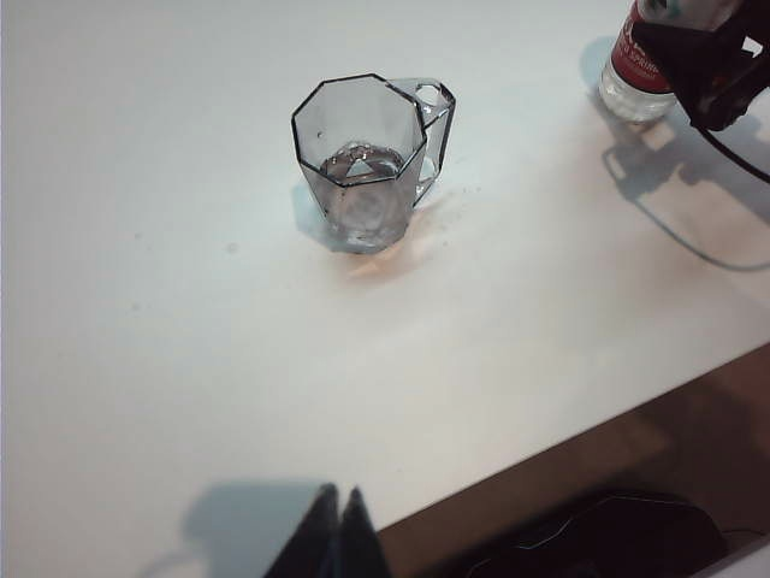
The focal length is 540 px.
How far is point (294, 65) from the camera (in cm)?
47.2
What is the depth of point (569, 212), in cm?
41.8
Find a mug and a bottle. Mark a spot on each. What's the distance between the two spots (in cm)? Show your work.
Mug: at (369, 133), depth: about 37.2 cm
Bottle: at (634, 90), depth: about 41.8 cm
Gap across the image: about 20.4 cm
Depth gap = 41.8 - 37.2 = 4.6 cm
Straight-line distance = sqrt(gap across the image^2 + depth gap^2) = sqrt(20.4^2 + 4.6^2) = 20.9 cm
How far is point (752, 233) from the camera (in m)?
0.410
